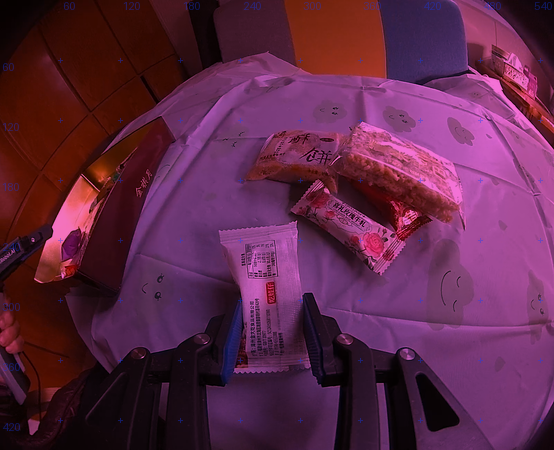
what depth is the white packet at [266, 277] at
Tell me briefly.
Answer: Approximately 4.7 inches.
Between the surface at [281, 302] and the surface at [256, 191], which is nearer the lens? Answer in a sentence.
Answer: The surface at [281, 302] is closer to the camera.
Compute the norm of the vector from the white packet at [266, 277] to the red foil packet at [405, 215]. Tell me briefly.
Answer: Straight line: 4.1 inches.
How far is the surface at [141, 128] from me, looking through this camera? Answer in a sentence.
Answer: That's 10.9 inches.
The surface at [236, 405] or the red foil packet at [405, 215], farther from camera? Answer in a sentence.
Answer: The red foil packet at [405, 215] is more distant.
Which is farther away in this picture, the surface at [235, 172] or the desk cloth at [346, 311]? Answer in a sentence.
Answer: My answer is the surface at [235, 172].
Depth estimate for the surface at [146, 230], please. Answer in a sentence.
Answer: The camera is 8.1 inches from the surface at [146, 230].
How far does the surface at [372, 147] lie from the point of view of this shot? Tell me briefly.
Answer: Around 5.3 inches.
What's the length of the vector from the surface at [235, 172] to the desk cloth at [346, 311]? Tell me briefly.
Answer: 6.5 inches
